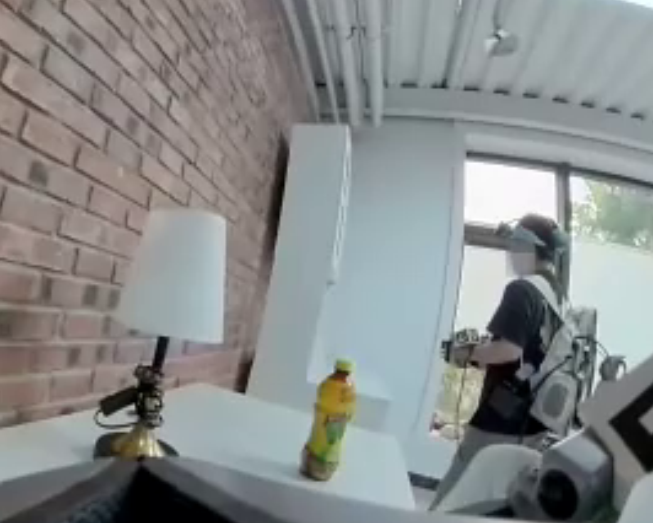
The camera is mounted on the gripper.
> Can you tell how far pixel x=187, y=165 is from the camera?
92.3 cm.
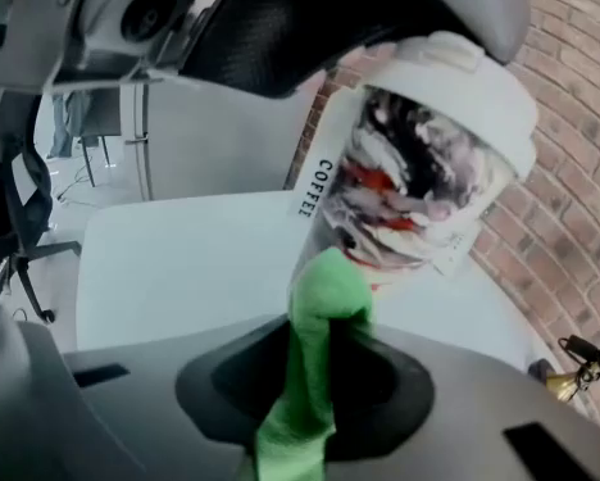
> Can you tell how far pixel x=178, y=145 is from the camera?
42.2 cm.
